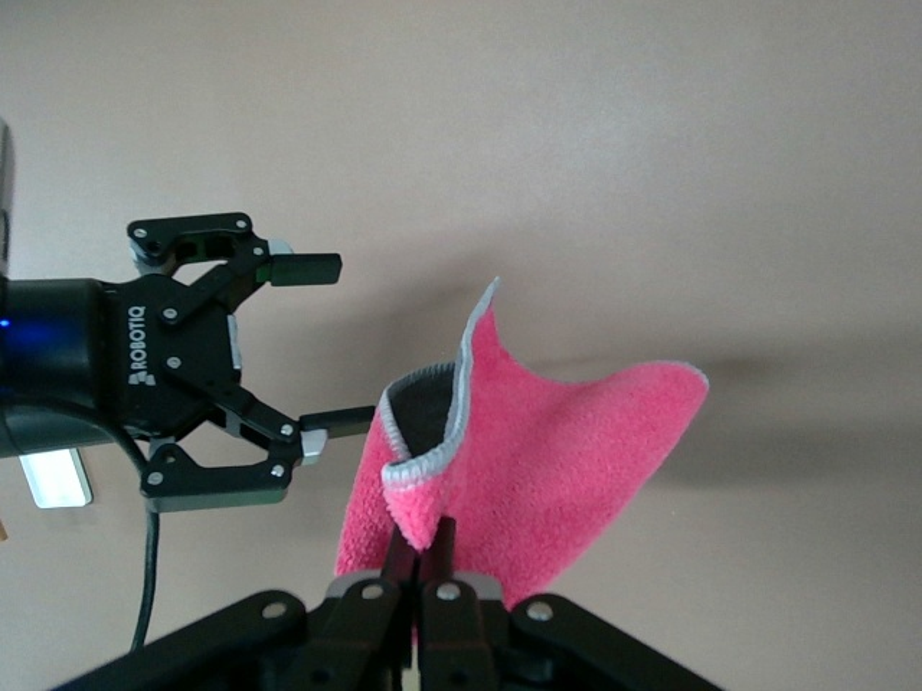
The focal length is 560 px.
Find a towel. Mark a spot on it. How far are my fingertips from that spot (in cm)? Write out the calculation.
Where the fingertips would meet: pixel (427, 550), depth ≈ 16.4 cm
Towel: pixel (562, 448), depth ≈ 21.0 cm
Forward = object depth − fingertip depth = 21.0 − 16.4 = 4.6 cm
Right of the fingertips ≈ 4.8 cm
Down from the fingertips ≈ -2.2 cm
Total distance = √(forward² + right² + down²) = √(4.6² + 4.8² + (-2.2)²) = 7.0 cm
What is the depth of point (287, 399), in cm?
56.9
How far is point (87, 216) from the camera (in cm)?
62.6
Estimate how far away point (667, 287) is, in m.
0.41
